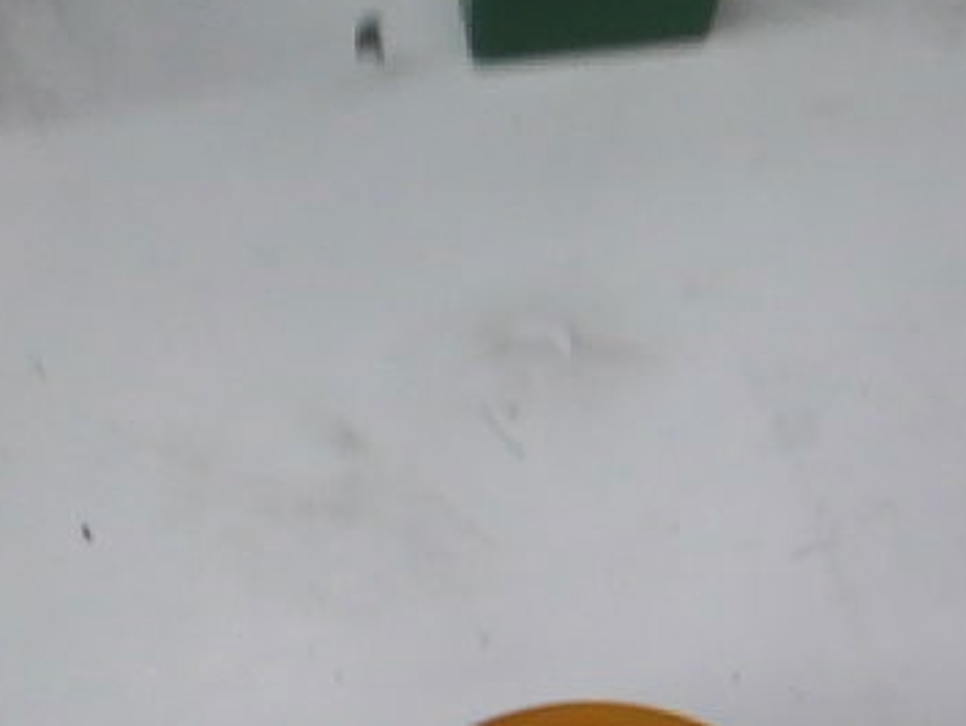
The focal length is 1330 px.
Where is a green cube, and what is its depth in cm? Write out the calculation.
Pixel: (528, 9)
Endpoints: (465, 10), (713, 10)
Size in the image = 713 - 465 = 248 px
True size ≈ 5.1 cm
Distance from the camera = focal length · true size / size in the image = 1330 · 5.1 / 248 = 27.4 cm
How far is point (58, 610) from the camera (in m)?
0.243
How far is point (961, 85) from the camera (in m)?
0.290
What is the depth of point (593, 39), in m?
0.273
